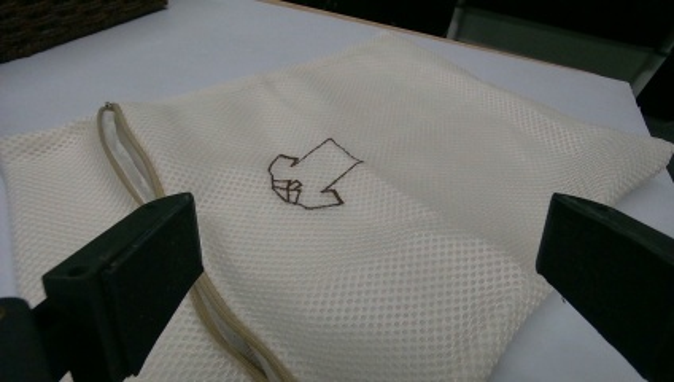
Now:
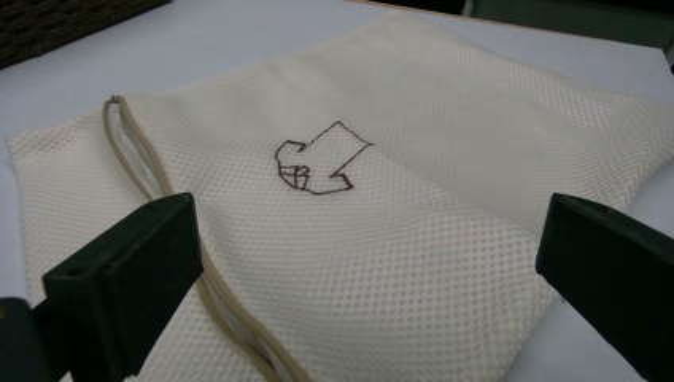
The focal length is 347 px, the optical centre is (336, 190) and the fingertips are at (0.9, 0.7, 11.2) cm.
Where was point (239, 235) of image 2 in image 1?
[232, 246]
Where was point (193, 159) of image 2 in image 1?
[188, 170]
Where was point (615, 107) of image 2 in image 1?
[587, 136]
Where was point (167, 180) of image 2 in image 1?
[162, 190]
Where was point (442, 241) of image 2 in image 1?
[427, 258]
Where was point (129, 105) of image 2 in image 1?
[124, 113]
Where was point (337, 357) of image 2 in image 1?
[328, 368]
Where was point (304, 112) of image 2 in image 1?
[297, 127]
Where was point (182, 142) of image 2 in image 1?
[177, 152]
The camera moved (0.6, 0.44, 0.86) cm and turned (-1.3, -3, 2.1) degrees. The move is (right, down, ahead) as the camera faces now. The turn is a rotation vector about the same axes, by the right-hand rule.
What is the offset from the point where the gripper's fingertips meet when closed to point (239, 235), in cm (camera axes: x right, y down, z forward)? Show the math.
In image 1: (232, 246)
Lens distortion: small
Corrected for the turn = (232, 246) rotated by (1.3, 3, -2.1) degrees = (254, 241)
Disparity in x = 254 - 239 = 15 px
Pixels from centre = 254 - 336 = -82 px
Depth = (focal length · move right - pixels from centre · move ahead) / disparity = (347 · 0.6 - (-82) · 0.86) / 15 = (208.2 - (-70.52)) / 15 = 278.72 / 15 = 18.6 cm
Right of the camera = (x - centre x) · depth / focal length = (239 - 336) · 18.6 / 347 = -5.2 cm
Down from the camera = (y - centre y) · depth / focal length = (235 - 190) · 18.6 / 347 = 2.4 cm
Offset = (right, down, depth) - fingertips = (-5.2, 2.4, 18.6) - (0.9, 0.7, 11.2) = (-6.1, 1.7, 7.4) cm
Between the fingers? no
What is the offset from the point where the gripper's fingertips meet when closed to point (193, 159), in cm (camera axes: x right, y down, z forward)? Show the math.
In image 1: (188, 170)
Lens distortion: small
Corrected for the turn = (188, 170) rotated by (1.3, 3, -2.1) degrees = (208, 168)
Disparity in x = 208 - 193 = 15 px
Pixels from centre = 208 - 336 = -128 px
Depth = (focal length · move right - pixels from centre · move ahead) / disparity = (347 · 0.6 - (-128) · 0.86) / 15 = (208.2 - (-110.08)) / 15 = 318.28 / 15 = 21.2 cm
Right of the camera = (x - centre x) · depth / focal length = (193 - 336) · 21.2 / 347 = -8.7 cm
Down from the camera = (y - centre y) · depth / focal length = (159 - 190) · 21.2 / 347 = -1.9 cm
Offset = (right, down, depth) - fingertips = (-8.7, -1.9, 21.2) - (0.9, 0.7, 11.2) = (-9.6, -2.6, 10.0) cm
Between the fingers? no
